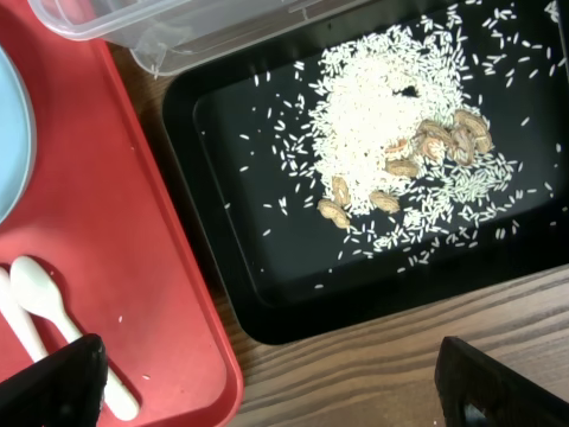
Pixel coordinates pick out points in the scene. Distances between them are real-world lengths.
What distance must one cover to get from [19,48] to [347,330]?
12.37 inches

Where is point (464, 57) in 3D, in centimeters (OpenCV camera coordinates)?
(11.8, -10.2, 25.5)

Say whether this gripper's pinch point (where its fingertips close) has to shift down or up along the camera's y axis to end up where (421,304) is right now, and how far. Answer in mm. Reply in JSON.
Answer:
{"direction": "down", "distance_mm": 28}

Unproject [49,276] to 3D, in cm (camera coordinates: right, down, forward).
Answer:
(-18.3, 4.9, 29.1)

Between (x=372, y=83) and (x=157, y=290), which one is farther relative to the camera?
(x=157, y=290)

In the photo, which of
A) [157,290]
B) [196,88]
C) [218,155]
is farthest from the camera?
[157,290]

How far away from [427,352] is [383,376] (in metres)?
0.04

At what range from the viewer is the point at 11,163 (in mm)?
270

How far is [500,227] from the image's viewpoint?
10.96 inches

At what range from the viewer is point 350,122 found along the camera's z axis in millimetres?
260

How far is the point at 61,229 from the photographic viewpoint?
0.28 meters

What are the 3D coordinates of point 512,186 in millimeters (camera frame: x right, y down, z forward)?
(159, -19, 272)

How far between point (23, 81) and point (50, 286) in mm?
151

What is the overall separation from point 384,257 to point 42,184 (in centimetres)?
26.0

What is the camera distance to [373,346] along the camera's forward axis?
302 mm

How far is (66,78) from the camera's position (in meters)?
0.26

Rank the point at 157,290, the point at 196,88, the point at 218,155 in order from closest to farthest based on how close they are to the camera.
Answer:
the point at 196,88, the point at 218,155, the point at 157,290

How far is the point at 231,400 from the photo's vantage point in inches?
11.82

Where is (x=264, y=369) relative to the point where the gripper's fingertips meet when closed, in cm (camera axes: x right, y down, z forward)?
(-1.2, 9.0, 21.3)

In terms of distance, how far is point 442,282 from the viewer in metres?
0.28

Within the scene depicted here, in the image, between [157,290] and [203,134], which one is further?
[157,290]

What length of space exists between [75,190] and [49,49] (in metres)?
0.10

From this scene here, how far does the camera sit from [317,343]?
0.30 meters

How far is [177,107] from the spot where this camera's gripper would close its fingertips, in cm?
19.1

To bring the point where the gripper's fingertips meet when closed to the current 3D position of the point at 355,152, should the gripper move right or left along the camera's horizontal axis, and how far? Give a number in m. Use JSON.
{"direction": "right", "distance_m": 0.051}

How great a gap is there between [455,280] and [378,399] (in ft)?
0.38

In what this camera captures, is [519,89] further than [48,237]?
No
